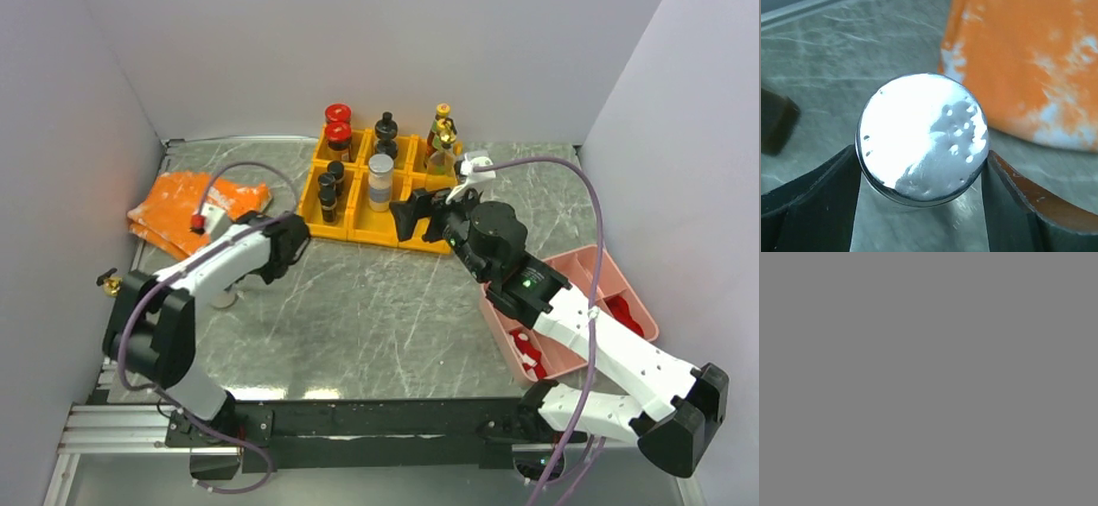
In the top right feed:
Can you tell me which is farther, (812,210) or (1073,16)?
(1073,16)

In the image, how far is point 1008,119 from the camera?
0.265 m

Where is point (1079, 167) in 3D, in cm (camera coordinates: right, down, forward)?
(13.9, 3.8, 28.3)

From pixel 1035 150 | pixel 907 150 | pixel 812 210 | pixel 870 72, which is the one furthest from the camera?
pixel 870 72

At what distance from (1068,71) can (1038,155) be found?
0.267ft

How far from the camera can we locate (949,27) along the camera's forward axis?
30.0 centimetres

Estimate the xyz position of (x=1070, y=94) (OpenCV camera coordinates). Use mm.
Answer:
(124, -28, 269)

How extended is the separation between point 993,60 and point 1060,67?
0.219ft

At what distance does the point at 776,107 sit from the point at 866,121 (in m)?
0.169

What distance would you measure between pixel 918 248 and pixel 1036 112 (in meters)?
0.153

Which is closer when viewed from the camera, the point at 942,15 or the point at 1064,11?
the point at 1064,11

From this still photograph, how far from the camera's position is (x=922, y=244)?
10.38 inches

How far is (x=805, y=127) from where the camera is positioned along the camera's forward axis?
0.966 feet

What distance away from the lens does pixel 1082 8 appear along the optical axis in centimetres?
29.8

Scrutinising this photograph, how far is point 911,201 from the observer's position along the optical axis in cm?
12.4

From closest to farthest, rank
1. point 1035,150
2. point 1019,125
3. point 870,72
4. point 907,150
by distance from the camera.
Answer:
point 907,150
point 1019,125
point 1035,150
point 870,72

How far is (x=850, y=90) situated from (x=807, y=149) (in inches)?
2.69

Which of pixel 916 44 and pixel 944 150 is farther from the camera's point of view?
pixel 916 44

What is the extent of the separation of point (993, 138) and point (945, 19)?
0.456 ft

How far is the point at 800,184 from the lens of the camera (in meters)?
0.098

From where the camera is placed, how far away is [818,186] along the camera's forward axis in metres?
0.095

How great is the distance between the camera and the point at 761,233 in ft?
0.204

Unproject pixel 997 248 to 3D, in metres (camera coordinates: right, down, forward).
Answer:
(0.024, 0.043, 0.109)
